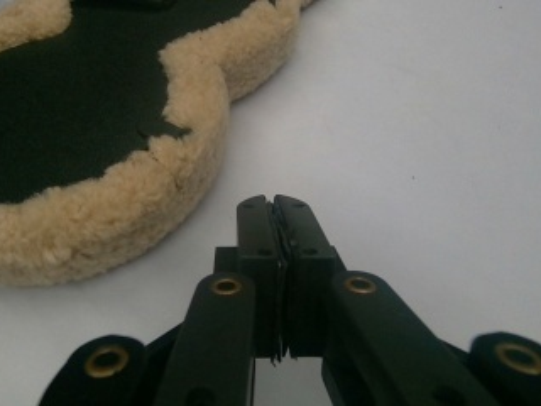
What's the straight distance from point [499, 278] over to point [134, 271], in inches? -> About 4.9 inches.
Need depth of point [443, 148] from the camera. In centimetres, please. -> 16.5 centimetres.
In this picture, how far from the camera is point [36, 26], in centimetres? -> 14.4 centimetres.
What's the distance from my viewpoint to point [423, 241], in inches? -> Point [423, 241] sits about 5.4 inches away.
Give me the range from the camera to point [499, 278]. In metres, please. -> 0.133 metres from the camera.
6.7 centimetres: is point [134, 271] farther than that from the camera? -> Yes
